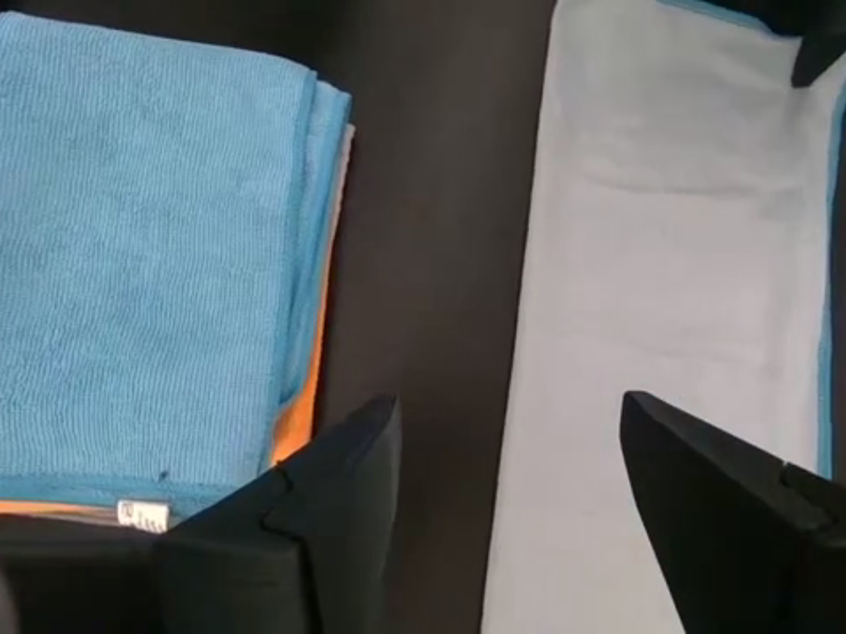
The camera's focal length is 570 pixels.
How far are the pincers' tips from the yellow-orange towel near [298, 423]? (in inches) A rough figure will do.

6 inches

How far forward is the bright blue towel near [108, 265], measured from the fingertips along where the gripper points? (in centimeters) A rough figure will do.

14 centimeters

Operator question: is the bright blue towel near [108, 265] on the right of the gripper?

nope

